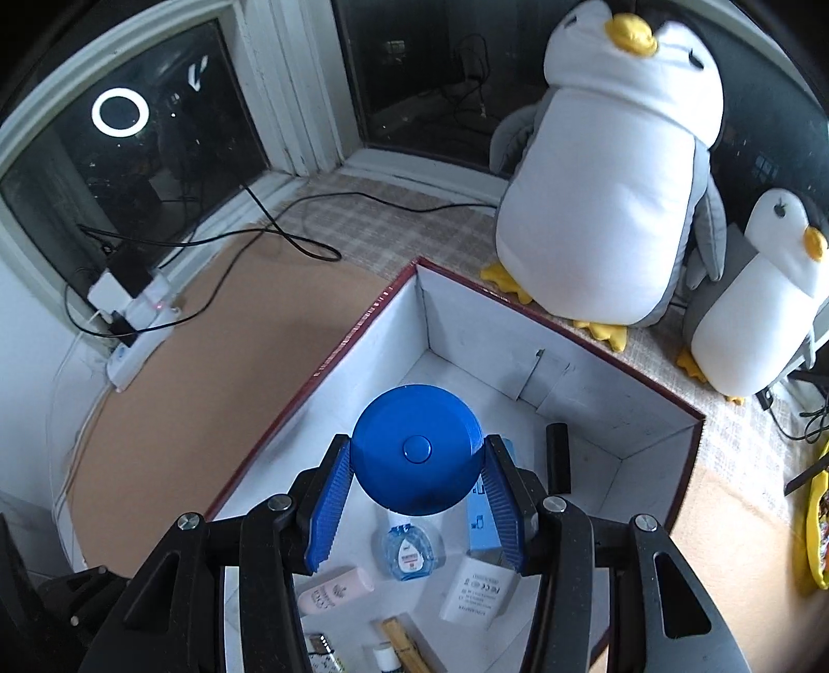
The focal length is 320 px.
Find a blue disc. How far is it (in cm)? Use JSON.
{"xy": [415, 442], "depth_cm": 10.9}
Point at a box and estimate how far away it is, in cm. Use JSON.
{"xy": [436, 328], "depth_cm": 22.9}
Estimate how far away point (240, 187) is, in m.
0.399
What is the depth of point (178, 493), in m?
0.218
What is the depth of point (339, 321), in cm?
28.9
